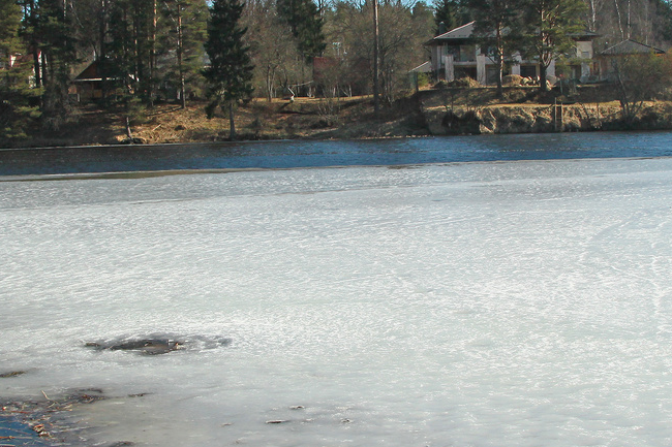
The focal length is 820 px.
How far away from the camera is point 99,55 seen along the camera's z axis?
186 feet

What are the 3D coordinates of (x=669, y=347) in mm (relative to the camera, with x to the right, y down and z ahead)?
(2407, 887, 5932)

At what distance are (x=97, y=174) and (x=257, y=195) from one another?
1181 centimetres

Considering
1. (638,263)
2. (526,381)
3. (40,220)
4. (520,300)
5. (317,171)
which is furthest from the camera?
(317,171)

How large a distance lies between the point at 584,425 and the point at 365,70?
6090cm

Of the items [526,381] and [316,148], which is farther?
[316,148]

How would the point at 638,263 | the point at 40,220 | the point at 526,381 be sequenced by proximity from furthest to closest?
1. the point at 40,220
2. the point at 638,263
3. the point at 526,381

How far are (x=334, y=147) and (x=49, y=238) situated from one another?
32.6 metres

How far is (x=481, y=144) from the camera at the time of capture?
4183 cm

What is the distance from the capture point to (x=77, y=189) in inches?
831

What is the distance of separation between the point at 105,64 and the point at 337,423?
5206 cm

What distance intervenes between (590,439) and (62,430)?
296 cm

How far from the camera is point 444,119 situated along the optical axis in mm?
53616

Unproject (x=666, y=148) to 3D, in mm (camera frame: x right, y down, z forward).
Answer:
(14601, -3342, 35555)

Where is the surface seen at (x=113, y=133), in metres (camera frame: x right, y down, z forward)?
(-14.02, -5.74, 51.93)

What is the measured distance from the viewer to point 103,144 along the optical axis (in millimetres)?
51094

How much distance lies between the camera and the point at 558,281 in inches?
322

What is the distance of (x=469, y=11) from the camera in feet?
195

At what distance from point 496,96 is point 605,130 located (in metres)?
9.40

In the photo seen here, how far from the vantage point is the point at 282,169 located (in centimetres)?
2712

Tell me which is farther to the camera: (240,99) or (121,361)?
(240,99)

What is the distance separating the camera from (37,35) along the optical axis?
5418 centimetres

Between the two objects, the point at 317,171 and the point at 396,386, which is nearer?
the point at 396,386
